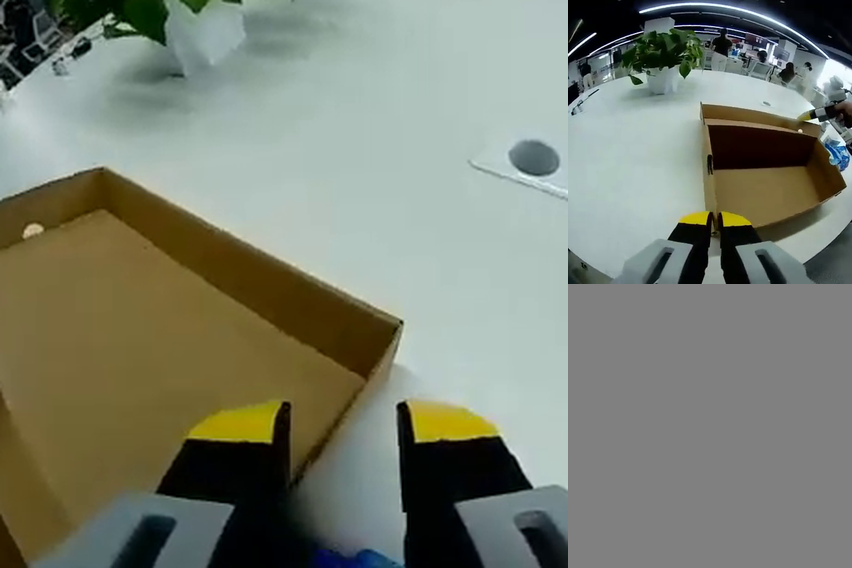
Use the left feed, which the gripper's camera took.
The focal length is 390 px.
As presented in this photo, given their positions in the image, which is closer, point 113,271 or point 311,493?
point 311,493

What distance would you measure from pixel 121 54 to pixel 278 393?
82.4 centimetres

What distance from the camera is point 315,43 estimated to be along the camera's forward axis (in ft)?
1.399

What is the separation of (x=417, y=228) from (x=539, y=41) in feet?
1.036

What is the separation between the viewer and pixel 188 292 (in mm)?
246

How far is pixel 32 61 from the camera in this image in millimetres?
3649

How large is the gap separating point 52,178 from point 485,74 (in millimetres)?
547

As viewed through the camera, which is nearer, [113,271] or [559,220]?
[559,220]

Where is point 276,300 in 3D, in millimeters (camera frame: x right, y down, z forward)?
(-4, 9, 214)

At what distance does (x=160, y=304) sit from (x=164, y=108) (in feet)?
1.071

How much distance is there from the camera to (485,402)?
0.173 m

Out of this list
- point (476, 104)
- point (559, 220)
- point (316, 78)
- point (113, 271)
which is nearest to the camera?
point (559, 220)

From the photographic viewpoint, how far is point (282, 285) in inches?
8.11

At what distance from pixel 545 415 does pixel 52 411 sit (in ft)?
0.795

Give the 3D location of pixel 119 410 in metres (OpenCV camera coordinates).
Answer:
(-0.080, 0.061, 0.169)

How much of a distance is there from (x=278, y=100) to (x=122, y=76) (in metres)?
0.408

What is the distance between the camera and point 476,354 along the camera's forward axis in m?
0.187

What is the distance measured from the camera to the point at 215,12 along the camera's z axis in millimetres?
420

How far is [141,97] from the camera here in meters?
0.499

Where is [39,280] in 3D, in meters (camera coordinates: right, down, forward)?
(-0.177, 0.004, 0.242)

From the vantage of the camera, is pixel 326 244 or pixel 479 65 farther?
pixel 479 65

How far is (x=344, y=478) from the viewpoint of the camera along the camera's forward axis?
0.586 ft

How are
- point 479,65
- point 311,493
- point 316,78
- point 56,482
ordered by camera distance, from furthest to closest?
point 316,78 → point 479,65 → point 311,493 → point 56,482
